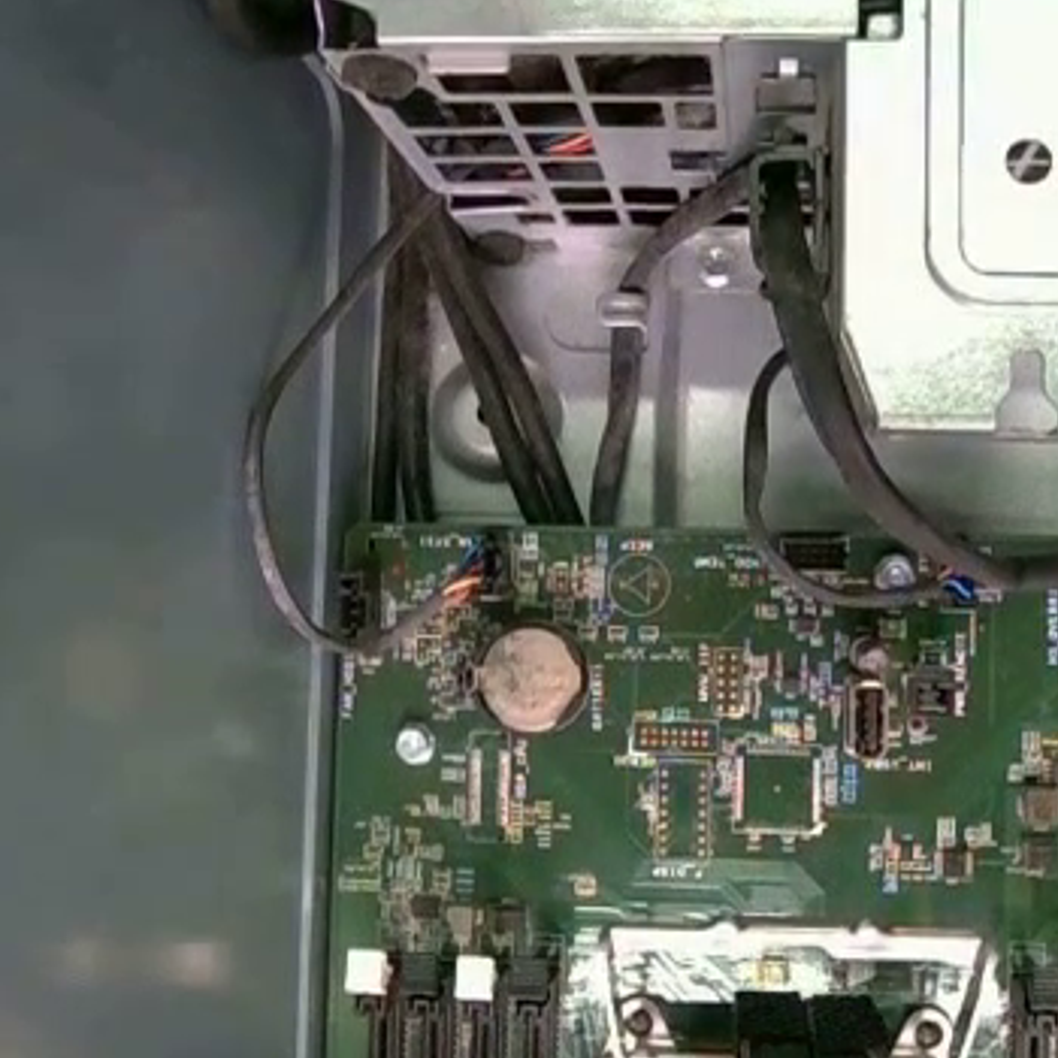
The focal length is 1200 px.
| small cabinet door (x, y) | not in view |
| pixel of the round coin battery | (527, 672) |
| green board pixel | (726, 690) |
